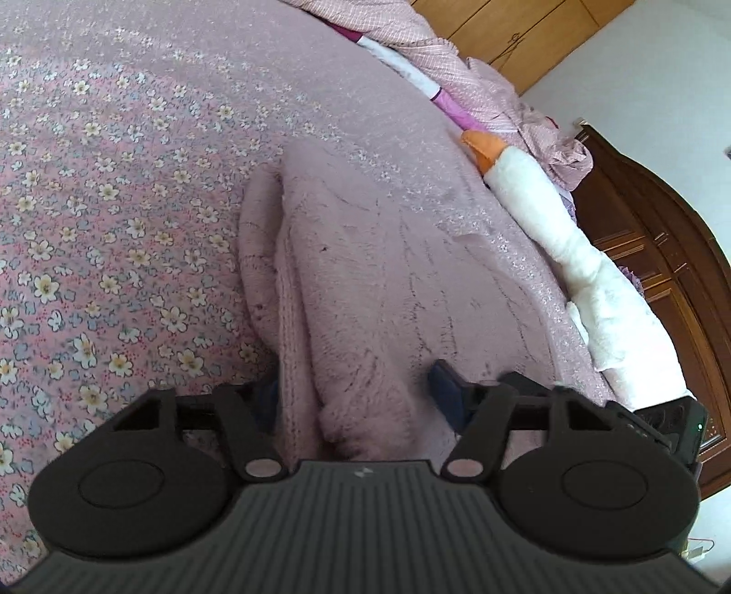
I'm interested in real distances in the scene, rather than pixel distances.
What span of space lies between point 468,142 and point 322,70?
0.376 metres

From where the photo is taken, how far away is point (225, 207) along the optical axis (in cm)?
17.8

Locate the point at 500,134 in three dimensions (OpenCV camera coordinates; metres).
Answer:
(0.472, -0.539, 1.060)

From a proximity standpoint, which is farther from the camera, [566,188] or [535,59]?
[535,59]

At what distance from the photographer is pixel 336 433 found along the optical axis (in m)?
0.104

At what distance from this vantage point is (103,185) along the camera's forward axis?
0.130m

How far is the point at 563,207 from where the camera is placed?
2.030ft

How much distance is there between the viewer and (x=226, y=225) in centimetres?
17.3

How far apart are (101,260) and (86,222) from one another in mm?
23

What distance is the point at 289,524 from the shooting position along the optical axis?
0.045 m

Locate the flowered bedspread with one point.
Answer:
(114, 206)

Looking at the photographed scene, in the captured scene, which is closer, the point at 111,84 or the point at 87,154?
the point at 87,154

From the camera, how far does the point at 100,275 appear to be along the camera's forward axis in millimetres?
112

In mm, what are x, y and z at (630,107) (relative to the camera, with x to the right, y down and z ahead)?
(1699, -1155, 1472)

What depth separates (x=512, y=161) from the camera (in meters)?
0.607

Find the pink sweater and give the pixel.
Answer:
[366,283]

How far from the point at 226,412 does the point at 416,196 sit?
331mm

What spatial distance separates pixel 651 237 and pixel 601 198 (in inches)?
14.20

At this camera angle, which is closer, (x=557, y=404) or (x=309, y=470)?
(x=309, y=470)
